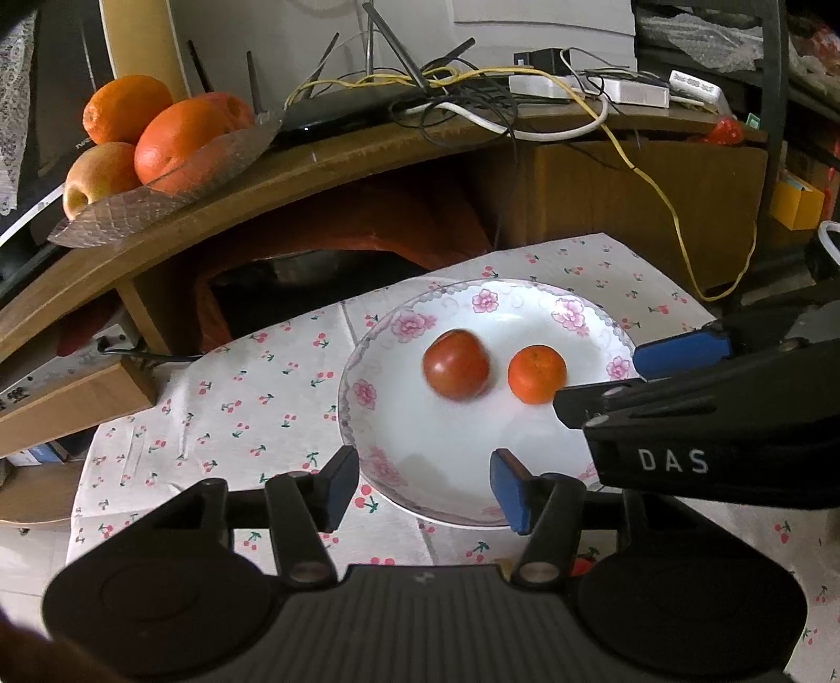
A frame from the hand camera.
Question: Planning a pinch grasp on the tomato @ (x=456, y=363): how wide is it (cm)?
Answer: Maybe 3.9 cm.

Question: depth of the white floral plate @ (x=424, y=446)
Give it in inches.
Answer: It's roughly 8.8 in from the lens.

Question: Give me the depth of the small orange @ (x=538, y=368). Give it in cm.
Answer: 21.6 cm from the camera.

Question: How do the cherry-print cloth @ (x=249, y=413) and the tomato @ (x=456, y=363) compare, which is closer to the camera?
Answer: I'd say the tomato.

